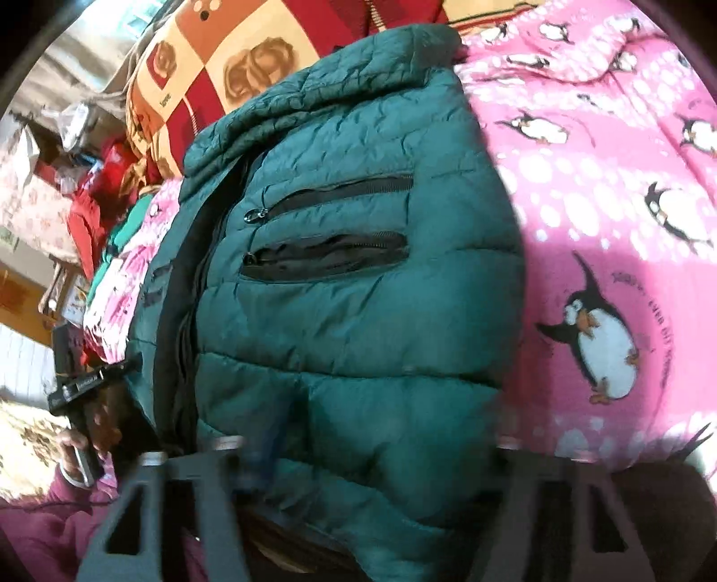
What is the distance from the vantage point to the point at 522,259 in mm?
89

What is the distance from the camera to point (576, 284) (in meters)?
0.094

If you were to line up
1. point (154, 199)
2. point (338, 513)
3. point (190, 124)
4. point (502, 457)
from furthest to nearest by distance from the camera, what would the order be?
point (154, 199), point (190, 124), point (338, 513), point (502, 457)

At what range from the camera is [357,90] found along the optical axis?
198mm

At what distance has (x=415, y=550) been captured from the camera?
0.228 ft

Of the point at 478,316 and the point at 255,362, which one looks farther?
the point at 255,362

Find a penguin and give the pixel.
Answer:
(601, 353)

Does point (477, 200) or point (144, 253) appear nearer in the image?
point (477, 200)

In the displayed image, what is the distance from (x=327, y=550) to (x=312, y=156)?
25.4 cm

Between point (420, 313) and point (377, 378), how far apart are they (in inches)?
1.10

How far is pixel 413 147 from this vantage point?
0.133 metres

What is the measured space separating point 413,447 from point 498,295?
0.185ft

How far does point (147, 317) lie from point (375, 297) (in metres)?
0.300

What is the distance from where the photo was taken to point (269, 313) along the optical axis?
136 mm

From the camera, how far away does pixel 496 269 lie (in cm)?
8.7

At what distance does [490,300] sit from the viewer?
0.274ft

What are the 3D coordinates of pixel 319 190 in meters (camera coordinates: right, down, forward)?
(-0.026, -0.079, 0.158)

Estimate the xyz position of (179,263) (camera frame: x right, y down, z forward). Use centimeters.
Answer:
(-17.0, -5.1, 21.5)
